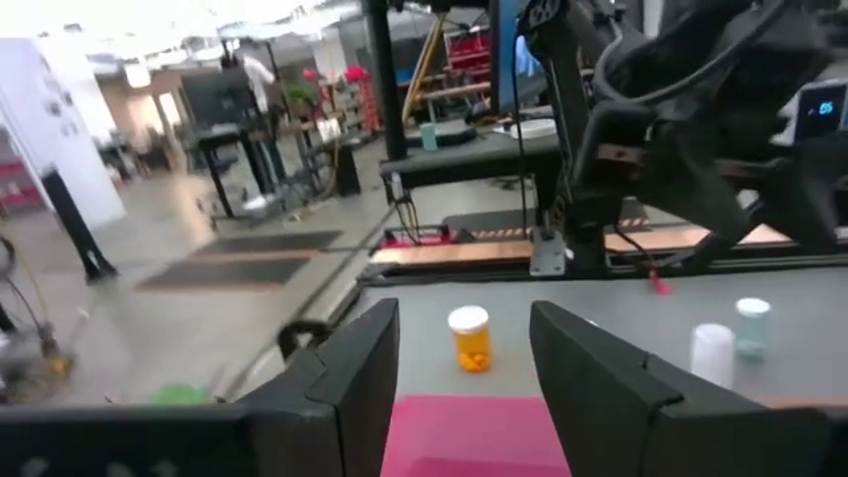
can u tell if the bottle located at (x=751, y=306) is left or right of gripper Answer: Right
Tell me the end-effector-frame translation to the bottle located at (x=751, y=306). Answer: Right: 311 millimeters, down: 148 millimeters and forward: 279 millimeters
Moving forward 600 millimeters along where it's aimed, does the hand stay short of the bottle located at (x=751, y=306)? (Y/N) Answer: N
